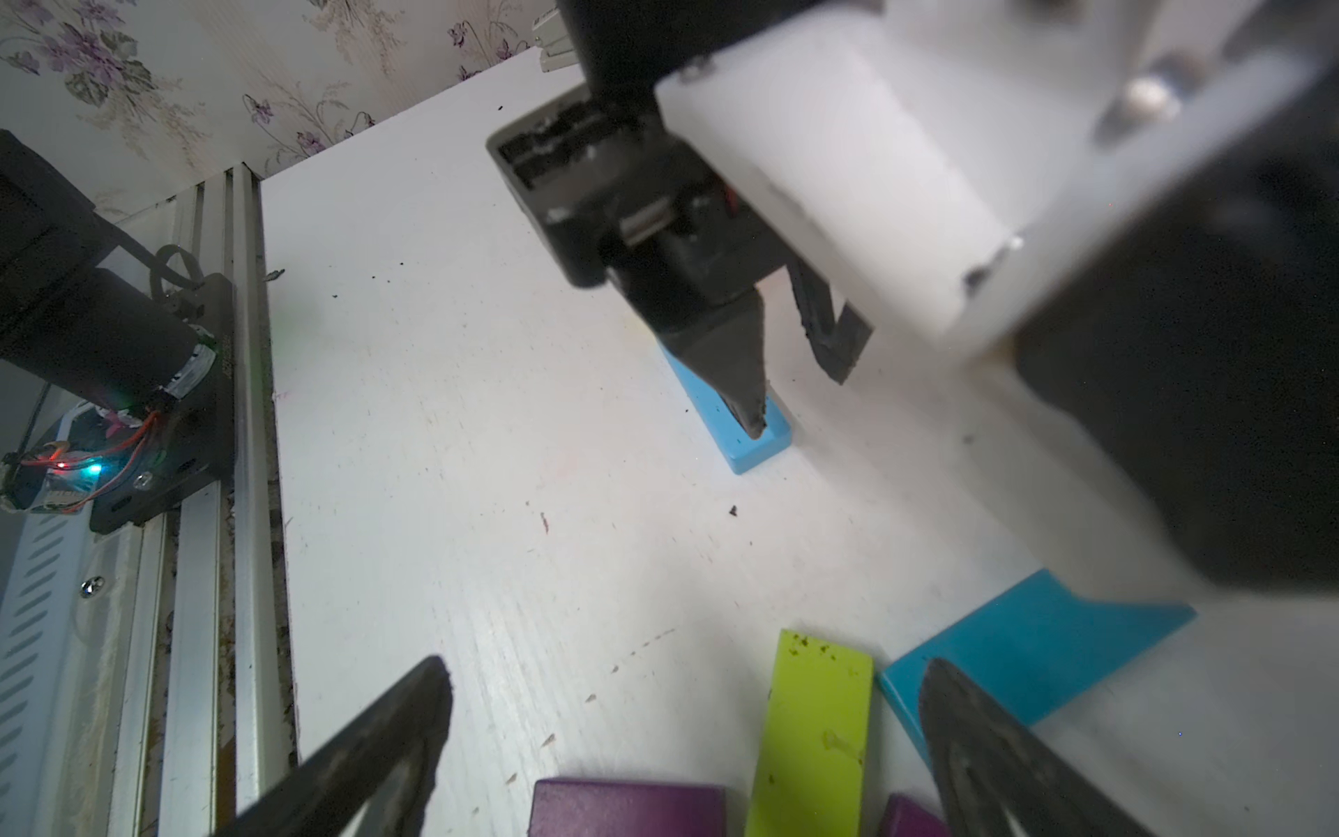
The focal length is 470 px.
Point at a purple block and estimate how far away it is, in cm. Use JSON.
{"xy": [579, 806], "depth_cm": 14.3}
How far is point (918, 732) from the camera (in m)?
0.14
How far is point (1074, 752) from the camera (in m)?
0.14
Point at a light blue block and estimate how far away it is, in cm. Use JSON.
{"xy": [1039, 643], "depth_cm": 14.4}
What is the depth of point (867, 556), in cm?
17.7
